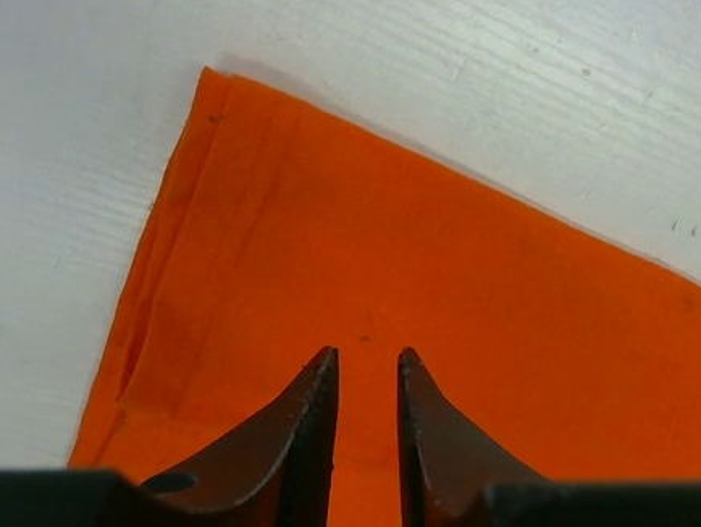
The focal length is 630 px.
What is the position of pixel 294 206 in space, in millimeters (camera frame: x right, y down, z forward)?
(-18, -18, 205)

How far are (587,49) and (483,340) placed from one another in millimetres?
104

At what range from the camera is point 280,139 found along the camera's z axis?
0.195 meters

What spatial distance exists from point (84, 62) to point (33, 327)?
0.092 metres

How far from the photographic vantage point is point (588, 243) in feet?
0.704

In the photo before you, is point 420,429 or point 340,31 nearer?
point 420,429

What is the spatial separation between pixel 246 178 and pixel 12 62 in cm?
7.7

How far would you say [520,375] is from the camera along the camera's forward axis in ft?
0.758

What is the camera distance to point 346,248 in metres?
0.213

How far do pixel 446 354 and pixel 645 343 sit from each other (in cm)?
7.6

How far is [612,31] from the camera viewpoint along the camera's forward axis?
19.4cm

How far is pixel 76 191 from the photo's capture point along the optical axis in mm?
210

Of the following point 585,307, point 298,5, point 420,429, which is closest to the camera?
point 420,429

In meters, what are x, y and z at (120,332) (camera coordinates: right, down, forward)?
(-0.079, 0.024, 0.223)

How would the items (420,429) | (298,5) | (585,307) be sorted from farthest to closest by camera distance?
(585,307)
(298,5)
(420,429)

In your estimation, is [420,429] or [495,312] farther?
[495,312]

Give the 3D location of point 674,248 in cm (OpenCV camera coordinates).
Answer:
(11.6, -0.6, 21.7)

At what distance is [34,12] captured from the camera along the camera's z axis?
193 mm

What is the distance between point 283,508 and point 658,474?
0.752ft

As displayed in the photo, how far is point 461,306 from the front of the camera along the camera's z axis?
222 millimetres

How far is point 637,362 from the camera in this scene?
23.0 cm

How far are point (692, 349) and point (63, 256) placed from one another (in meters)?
0.228

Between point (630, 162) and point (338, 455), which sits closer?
point (630, 162)
